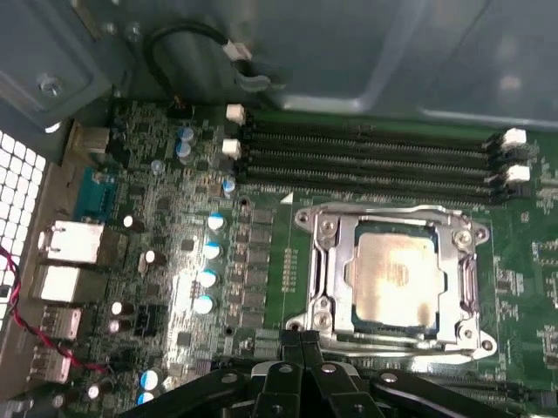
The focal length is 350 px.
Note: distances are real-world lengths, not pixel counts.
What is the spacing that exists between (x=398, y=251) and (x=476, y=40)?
0.097m

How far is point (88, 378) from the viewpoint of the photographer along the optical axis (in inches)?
6.18

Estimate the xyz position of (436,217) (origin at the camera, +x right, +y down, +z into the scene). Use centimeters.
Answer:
(8.3, 0.2, 18.0)

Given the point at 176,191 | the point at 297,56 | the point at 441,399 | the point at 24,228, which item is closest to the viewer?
the point at 441,399

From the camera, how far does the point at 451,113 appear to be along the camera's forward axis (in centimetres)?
19.1

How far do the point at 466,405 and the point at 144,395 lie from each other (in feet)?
0.431

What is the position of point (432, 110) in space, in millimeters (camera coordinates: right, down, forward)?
(86, -57, 189)

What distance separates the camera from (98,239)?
15.1 cm

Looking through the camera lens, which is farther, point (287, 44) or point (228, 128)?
point (228, 128)

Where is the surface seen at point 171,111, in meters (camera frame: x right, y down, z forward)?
(-0.061, -0.058, 0.199)

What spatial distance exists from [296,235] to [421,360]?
0.085 metres

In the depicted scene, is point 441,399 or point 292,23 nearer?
point 441,399

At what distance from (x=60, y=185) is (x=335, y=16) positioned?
14.2 cm

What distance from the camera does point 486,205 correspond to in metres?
0.186

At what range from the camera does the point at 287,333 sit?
0.152 meters

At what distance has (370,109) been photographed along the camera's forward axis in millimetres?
194

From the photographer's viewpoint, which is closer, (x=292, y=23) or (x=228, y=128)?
(x=292, y=23)

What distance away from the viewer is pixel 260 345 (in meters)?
0.167

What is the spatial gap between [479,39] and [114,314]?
0.202 m

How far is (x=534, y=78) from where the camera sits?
15.9 centimetres

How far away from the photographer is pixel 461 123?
19.5 centimetres

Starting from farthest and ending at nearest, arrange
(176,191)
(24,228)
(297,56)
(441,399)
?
(176,191), (297,56), (24,228), (441,399)

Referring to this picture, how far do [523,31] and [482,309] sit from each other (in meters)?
0.126
